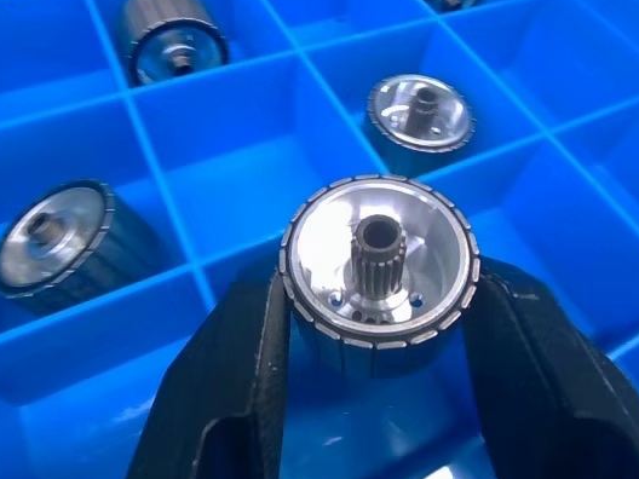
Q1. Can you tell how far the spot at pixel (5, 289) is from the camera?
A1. 10.5 centimetres.

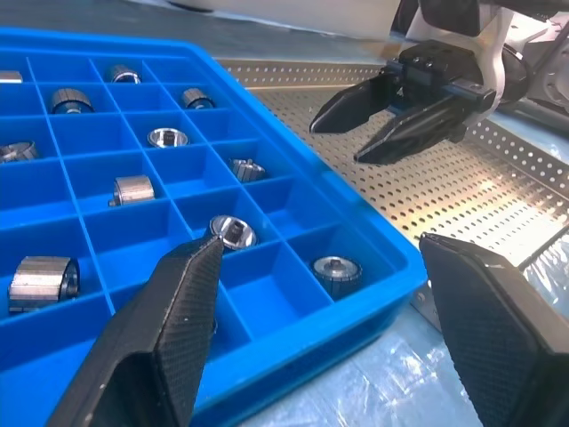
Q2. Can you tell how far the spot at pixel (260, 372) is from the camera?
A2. 13.5 centimetres.

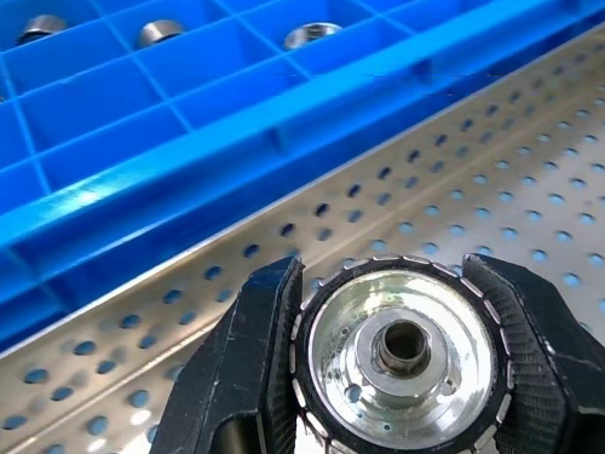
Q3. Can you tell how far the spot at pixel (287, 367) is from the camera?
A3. 7.4 centimetres.

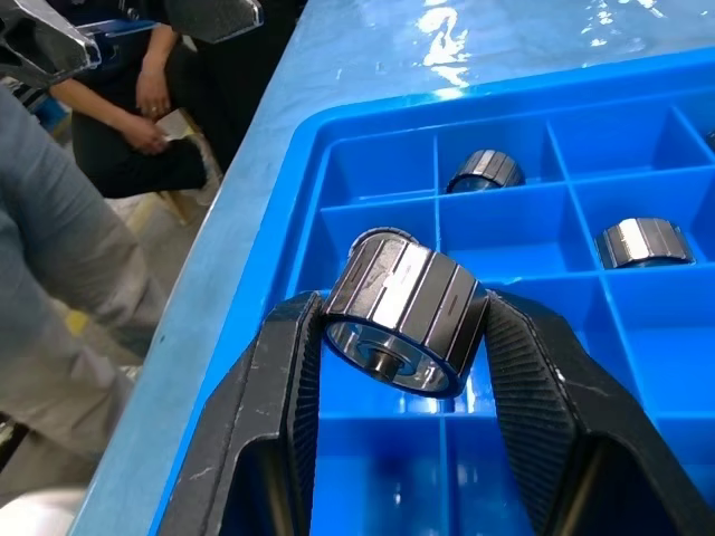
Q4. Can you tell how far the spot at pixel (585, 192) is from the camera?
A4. 17.5 centimetres.

